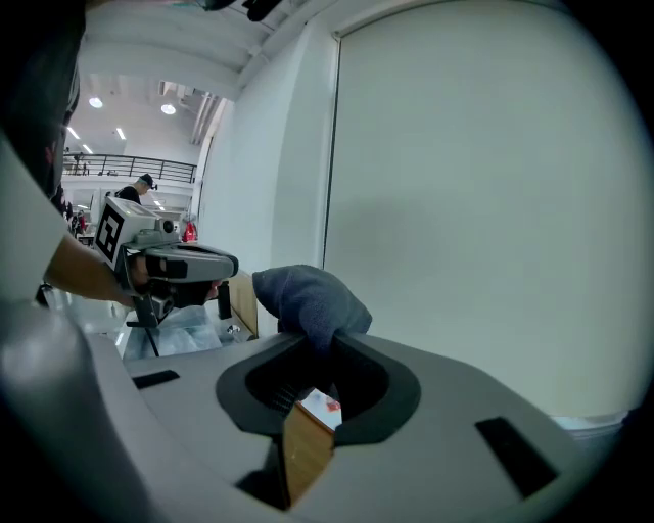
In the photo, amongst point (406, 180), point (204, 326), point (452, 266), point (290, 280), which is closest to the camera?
point (290, 280)

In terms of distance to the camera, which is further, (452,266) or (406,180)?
(406,180)

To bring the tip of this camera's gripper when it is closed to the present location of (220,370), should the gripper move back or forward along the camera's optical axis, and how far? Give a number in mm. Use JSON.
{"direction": "back", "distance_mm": 57}

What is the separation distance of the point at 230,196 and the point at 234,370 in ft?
3.42

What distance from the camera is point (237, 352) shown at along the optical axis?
0.214 ft

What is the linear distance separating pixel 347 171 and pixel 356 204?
14.4 cm

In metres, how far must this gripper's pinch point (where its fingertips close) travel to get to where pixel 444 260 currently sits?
0.39

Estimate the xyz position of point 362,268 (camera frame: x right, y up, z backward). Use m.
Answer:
(0.122, -0.033, -0.500)

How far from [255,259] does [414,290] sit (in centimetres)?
55.7

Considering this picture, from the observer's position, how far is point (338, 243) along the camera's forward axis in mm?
565

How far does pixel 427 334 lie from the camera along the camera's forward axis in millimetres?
355

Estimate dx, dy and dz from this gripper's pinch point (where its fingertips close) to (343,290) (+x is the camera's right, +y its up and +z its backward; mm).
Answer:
(20, 30, -2)

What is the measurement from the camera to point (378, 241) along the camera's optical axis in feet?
1.51

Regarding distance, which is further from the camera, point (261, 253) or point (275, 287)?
point (261, 253)

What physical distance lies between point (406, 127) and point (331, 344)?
607 millimetres

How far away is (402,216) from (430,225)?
3.34 inches

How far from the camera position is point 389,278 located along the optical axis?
1.433 ft

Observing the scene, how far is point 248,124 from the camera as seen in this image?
2.392 feet

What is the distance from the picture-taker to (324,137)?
57.5 centimetres

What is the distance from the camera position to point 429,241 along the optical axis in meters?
0.36

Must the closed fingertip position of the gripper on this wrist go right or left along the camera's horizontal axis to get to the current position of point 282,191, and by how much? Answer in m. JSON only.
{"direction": "left", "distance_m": 0.142}

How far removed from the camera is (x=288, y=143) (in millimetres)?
484

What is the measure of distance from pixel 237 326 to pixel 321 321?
63.0 centimetres

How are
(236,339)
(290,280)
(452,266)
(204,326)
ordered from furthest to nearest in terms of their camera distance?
(204,326) → (236,339) → (452,266) → (290,280)

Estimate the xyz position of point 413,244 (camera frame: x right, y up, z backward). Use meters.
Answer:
(0.243, 0.037, -0.390)

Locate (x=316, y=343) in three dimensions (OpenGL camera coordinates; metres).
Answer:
(-0.006, -0.055, -0.092)
